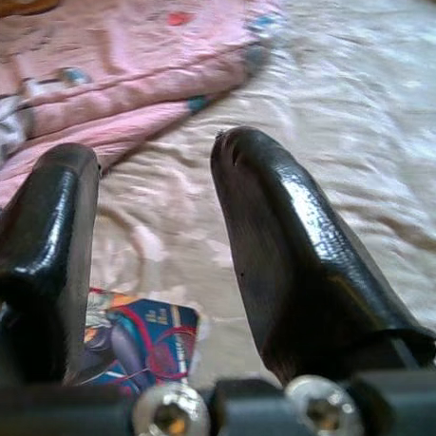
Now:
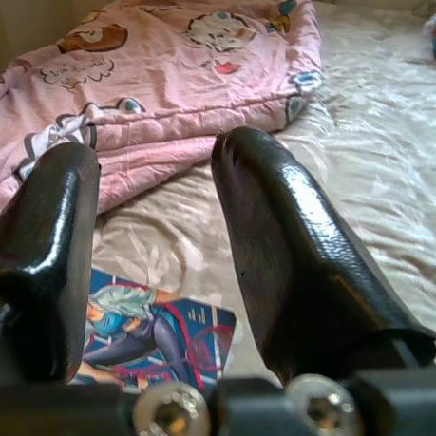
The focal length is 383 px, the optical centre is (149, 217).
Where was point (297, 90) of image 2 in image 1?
[257, 38]
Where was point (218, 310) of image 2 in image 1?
[179, 308]
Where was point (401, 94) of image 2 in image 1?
[369, 28]
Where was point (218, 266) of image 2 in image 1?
[180, 254]
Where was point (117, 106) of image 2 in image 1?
[58, 79]
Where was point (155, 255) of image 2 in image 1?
[110, 250]
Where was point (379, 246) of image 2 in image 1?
[350, 209]
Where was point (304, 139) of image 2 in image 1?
[267, 93]
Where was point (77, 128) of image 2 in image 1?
[10, 113]
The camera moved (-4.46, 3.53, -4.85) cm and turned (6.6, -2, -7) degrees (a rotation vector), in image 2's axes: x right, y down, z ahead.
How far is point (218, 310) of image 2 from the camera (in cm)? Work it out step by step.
In image 1: (179, 308)
Lens distortion: small
With the camera's turn undone = (179, 308) rotated by (-6.6, 2, 7) degrees = (179, 360)
Disparity in y = 360 − 310 = 50 px
Pixels from centre = 360 − 217 = 143 px
Depth = (focal length × move down − pixels from centre × move ahead) / disparity = (383 × 3.53 − 143 × (-4.85)) / 50 = (1351.99 − (-693.55)) / 50 = 2045.54 / 50 = 40.9 cm
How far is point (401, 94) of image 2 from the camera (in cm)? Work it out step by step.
In image 1: (369, 28)
Lens distortion: small
With the camera's turn undone = (369, 28) rotated by (-6.6, 2, 7) degrees = (395, 104)
Disparity in y = 104 − 94 = 10 px
Pixels from centre = 104 − 217 = -113 px
Depth = (focal length × move down − pixels from centre × move ahead) / disparity = (383 × 3.53 − (-113) × (-4.85)) / 10 = (1351.99 − 548.05) / 10 = 803.94 / 10 = 80.4 cm
